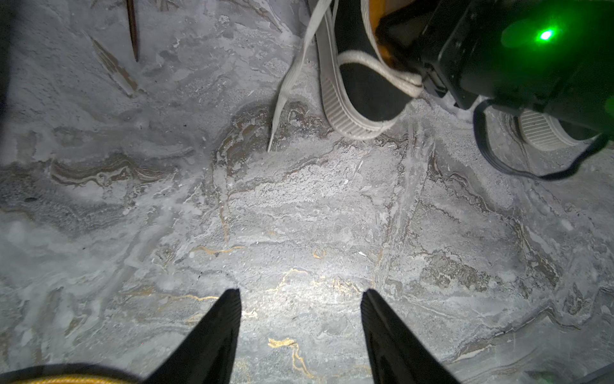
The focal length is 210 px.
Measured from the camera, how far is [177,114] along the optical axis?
0.192 meters

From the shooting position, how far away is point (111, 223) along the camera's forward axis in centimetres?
17.8

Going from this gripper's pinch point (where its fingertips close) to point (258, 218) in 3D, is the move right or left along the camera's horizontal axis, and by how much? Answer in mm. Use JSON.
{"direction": "left", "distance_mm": 43}

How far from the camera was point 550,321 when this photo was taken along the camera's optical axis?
332 mm

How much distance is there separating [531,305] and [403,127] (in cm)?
32.8

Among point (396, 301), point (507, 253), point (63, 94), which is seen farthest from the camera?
point (507, 253)

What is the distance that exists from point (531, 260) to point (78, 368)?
546 mm

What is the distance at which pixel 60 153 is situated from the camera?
0.168m

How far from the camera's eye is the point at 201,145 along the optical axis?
197 mm

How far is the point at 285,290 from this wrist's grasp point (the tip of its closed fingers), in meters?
0.135

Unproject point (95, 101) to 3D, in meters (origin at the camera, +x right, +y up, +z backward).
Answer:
(-0.169, 0.061, -0.175)

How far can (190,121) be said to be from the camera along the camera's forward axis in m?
0.194

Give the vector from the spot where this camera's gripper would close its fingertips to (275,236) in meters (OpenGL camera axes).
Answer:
(-0.027, -0.001, -0.120)

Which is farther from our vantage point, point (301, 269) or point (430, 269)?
point (430, 269)

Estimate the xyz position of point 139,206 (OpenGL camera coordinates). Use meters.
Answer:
(-0.138, -0.020, -0.183)

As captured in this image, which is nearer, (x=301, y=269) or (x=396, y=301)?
(x=301, y=269)

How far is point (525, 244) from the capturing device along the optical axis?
318 mm

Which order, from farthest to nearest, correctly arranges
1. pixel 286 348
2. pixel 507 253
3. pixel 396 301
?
pixel 507 253, pixel 396 301, pixel 286 348

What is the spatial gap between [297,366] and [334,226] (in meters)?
0.140

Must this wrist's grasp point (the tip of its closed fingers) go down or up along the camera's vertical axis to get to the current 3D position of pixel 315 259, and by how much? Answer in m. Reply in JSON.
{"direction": "down", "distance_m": 0.026}

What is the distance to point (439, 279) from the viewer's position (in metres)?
0.273

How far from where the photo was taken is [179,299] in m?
0.192

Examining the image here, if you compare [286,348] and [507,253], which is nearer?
[286,348]

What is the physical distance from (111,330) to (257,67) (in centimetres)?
25.1

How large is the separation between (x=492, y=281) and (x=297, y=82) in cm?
36.2

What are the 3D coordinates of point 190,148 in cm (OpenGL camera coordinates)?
(-10.1, 2.8, -19.5)

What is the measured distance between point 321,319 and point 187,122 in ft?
0.744
